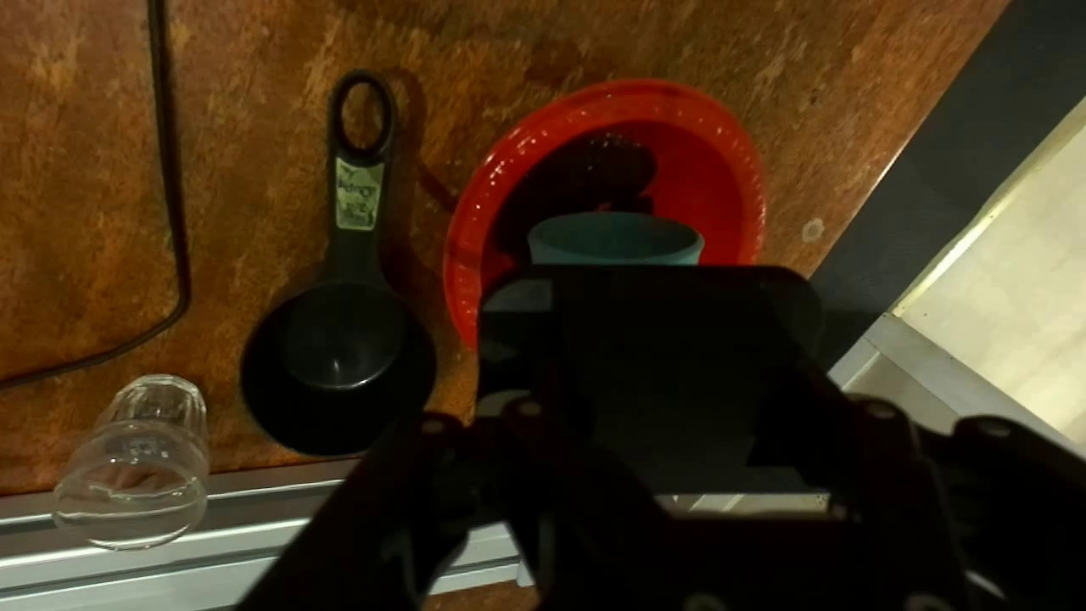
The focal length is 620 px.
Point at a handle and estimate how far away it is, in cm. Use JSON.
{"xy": [360, 166], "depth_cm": 22.5}
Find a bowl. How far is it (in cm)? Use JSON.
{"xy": [654, 113], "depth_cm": 23.6}
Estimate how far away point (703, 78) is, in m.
0.289
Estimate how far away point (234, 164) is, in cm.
24.5
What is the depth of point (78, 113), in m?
0.221
